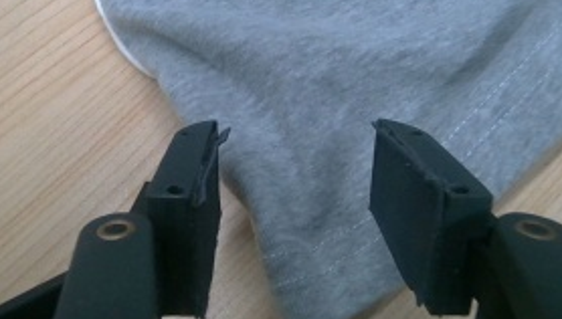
Less than 20 cm from the camera: is that where the spot at pixel 110,77 is? Yes or no? -> Yes
Is the spot at pixel 182,27 less than 10 cm out from the lens? Yes or no? -> No
Based on this photo, what's the distance between the spot at pixel 251,194 and the spot at pixel 474,27? In cm, please. Round it. -> It's about 9 cm.
i need the depth for the spot at pixel 251,194
In cm, please. Round it. -> 11 cm from the camera.
Which of these two is further from the camera: the spot at pixel 474,27, the spot at pixel 443,164? -> It's the spot at pixel 474,27.
What's the z-distance of the spot at pixel 263,21 from the camera? In cm, please. Round it. -> Approximately 14 cm.
Estimate the distance from the camera to the spot at pixel 223,196. In cm, please. Round it. -> Roughly 12 cm from the viewpoint.
